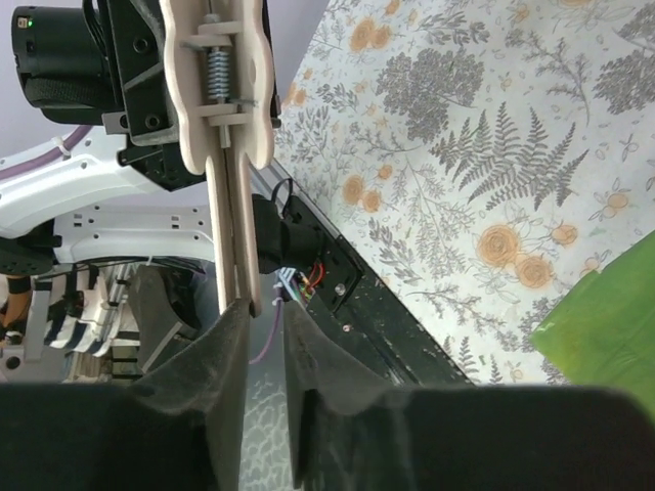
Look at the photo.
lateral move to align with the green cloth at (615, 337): 6 inches to the right
